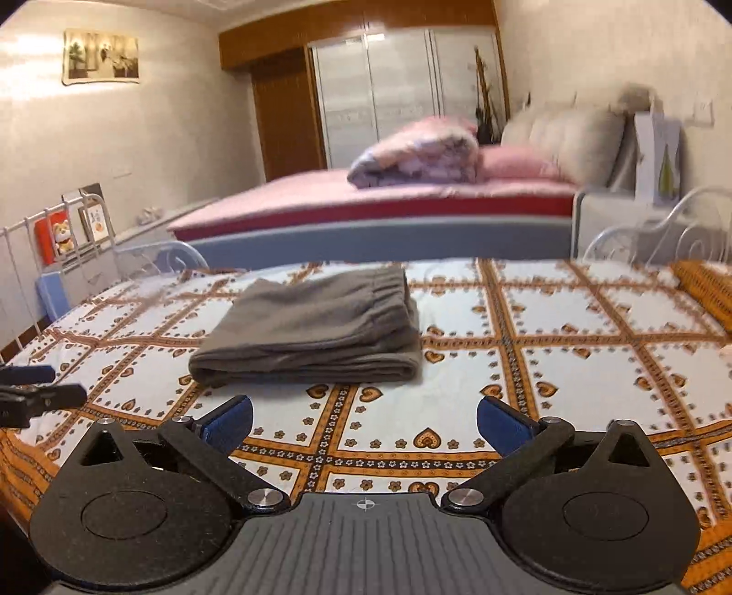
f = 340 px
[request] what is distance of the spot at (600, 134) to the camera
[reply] 0.97 meters
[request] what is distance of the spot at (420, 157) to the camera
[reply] 1.30 meters
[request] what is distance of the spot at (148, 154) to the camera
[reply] 2.45 meters
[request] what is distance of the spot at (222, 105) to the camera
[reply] 3.44 meters
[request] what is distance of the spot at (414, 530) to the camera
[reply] 0.05 meters
